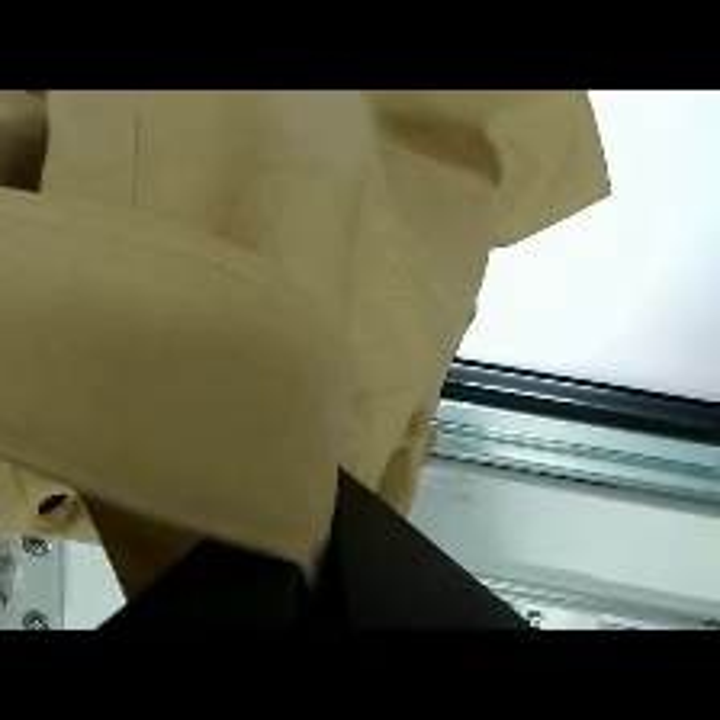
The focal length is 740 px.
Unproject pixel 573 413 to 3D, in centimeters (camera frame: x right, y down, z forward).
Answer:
(16.4, 1.0, 46.1)

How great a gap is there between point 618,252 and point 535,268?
47 millimetres

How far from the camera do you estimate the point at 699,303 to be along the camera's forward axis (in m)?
0.43

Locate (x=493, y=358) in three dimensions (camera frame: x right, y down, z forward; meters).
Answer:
(0.112, -0.024, 0.455)

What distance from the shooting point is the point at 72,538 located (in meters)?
0.48

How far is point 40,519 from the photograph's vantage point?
18.60 inches

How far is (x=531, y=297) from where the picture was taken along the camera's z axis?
438 mm

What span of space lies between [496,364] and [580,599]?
7.25 inches

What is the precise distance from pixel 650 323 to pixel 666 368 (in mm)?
31

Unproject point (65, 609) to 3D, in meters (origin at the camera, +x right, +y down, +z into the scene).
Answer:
(-0.188, 0.162, 0.564)

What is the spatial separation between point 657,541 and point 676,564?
2.2cm

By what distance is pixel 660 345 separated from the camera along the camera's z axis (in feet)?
1.44

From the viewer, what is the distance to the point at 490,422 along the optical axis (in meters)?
0.47

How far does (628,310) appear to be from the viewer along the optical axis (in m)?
0.43

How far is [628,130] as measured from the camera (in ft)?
1.31

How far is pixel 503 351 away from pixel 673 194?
0.13m

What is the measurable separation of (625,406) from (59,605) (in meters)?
0.43

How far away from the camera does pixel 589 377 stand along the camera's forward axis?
0.45 meters
